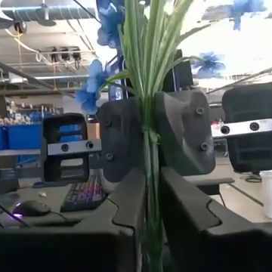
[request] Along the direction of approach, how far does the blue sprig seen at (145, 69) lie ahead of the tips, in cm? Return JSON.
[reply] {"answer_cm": 2.9}
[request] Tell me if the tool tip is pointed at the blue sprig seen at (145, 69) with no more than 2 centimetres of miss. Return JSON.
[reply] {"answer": false}
